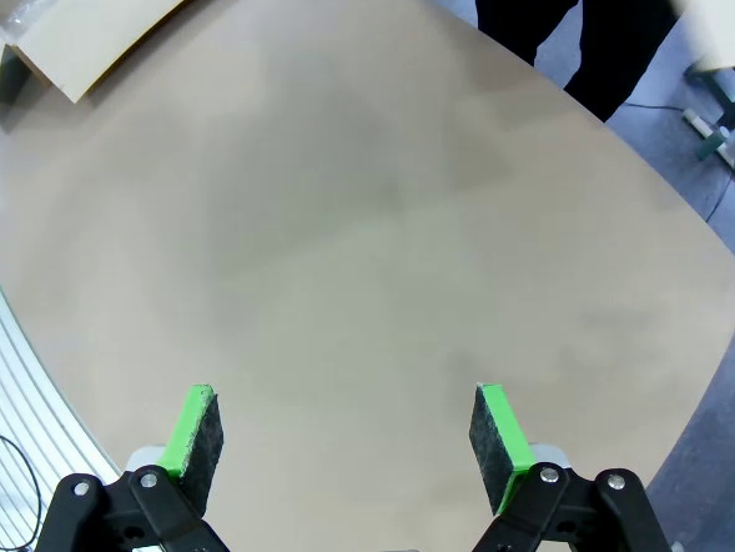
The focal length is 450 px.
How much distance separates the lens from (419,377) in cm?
37.2

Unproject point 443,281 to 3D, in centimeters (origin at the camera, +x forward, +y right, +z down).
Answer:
(39.1, 6.7, 0.5)

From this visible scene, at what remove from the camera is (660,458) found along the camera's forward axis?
1.135 feet

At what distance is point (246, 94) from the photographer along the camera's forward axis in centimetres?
43.3

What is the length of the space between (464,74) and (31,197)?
0.518m

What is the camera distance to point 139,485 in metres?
0.087

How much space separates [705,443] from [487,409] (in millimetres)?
1604

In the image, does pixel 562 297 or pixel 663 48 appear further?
pixel 663 48

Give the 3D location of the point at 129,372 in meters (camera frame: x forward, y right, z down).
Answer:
(0.375, -0.223, 0.090)

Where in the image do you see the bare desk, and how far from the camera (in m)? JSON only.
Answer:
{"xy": [391, 247], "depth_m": 0.398}

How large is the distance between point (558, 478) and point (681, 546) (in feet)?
5.405

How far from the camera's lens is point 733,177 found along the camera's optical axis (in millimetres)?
1380

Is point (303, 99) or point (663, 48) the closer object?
point (303, 99)

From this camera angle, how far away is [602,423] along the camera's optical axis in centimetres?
35.7

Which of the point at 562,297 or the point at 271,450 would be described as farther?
the point at 562,297

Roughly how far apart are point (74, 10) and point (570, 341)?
24.52 inches

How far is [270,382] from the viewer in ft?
1.220

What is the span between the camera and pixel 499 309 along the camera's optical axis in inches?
15.14
